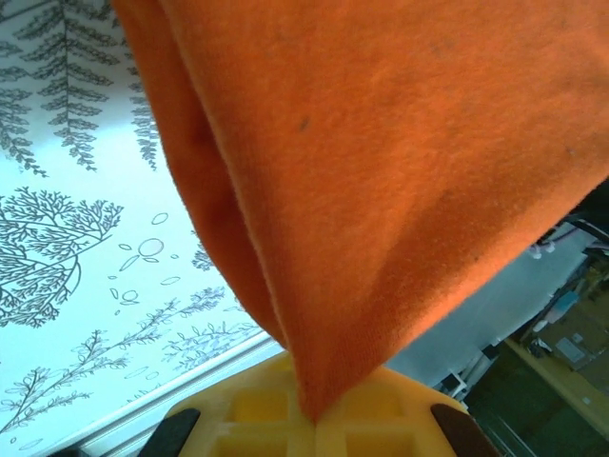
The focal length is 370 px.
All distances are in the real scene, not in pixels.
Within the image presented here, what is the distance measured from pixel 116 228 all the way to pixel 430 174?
10.5cm

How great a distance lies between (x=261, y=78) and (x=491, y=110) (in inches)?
2.78

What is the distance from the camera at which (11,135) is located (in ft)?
0.31

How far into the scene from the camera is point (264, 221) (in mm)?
72

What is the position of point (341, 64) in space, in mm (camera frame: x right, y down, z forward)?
(8, -39, 88)

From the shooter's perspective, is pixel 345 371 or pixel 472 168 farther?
pixel 472 168

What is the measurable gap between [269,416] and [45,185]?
0.302 ft

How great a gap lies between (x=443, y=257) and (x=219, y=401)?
0.06 meters

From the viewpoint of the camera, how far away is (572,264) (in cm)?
70.0

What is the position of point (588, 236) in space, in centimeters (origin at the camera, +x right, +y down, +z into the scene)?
(47.2, 1.3, 61.6)

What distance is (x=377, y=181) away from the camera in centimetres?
8.5

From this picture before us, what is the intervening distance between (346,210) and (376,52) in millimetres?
44

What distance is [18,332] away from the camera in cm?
13.4

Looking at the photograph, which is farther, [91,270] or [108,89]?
[91,270]

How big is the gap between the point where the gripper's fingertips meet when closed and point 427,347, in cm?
45.1

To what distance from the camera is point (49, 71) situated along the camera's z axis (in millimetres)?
91

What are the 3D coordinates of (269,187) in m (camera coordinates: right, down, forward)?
(-0.007, -0.008, 0.073)

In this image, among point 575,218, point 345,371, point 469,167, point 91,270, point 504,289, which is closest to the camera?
point 345,371

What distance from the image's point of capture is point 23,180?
10.3 cm

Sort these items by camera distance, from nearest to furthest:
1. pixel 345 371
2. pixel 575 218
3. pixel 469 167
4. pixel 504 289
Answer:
pixel 345 371, pixel 469 167, pixel 575 218, pixel 504 289

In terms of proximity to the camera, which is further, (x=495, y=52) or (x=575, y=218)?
(x=575, y=218)

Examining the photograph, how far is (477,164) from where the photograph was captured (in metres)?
0.10

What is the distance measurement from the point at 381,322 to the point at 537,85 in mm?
98

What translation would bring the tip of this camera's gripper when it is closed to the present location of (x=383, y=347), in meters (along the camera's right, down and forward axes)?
(0.014, -0.010, -0.018)

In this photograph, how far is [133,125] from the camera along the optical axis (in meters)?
0.11

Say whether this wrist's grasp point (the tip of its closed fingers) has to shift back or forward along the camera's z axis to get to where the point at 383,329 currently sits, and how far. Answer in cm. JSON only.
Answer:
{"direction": "back", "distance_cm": 1.8}

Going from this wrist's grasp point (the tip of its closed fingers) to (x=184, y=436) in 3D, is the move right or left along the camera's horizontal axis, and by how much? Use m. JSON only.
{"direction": "left", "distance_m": 0.021}
